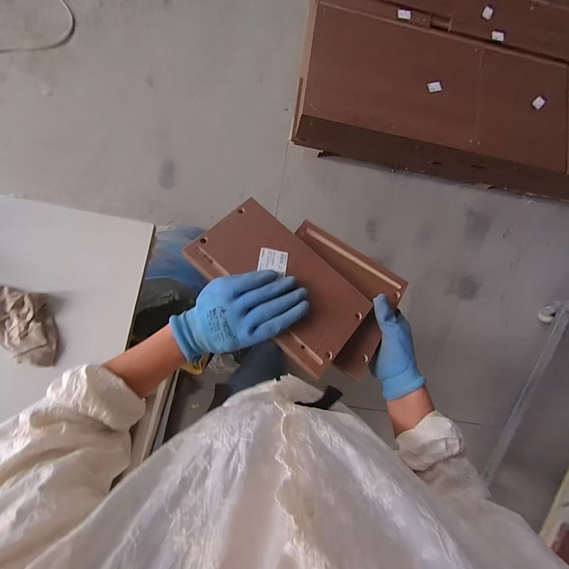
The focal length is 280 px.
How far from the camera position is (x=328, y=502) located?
0.22m

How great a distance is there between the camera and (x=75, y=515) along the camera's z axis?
0.688 feet

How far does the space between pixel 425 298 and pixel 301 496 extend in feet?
5.39

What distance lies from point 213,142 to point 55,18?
1.04 metres

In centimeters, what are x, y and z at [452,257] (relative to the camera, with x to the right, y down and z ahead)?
(95.6, -15.2, 160.8)

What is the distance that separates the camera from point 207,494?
0.737 ft

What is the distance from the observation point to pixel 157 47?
5.060 feet

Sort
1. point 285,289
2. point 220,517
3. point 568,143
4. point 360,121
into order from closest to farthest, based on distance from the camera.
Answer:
point 220,517 < point 285,289 < point 568,143 < point 360,121

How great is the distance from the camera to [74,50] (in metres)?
1.48

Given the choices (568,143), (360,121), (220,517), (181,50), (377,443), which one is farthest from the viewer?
(360,121)

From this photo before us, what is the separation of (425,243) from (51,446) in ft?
5.69

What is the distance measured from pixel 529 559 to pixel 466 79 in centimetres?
193.4

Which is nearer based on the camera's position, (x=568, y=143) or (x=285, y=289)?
(x=285, y=289)

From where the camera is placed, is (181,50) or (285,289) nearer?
(285,289)

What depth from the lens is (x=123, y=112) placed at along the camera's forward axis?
1.47 meters

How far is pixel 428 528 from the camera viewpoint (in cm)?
20.8

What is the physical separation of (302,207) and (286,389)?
48.46 inches

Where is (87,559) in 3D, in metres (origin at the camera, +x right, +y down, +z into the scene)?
(-0.123, 0.171, 0.176)

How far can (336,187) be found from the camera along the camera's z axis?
1.55m

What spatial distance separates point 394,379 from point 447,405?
147.4 centimetres

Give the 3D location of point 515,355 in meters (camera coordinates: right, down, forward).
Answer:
(1.162, 0.356, 1.419)

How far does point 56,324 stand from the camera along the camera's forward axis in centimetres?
56.5

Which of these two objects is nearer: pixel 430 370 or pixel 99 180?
pixel 99 180
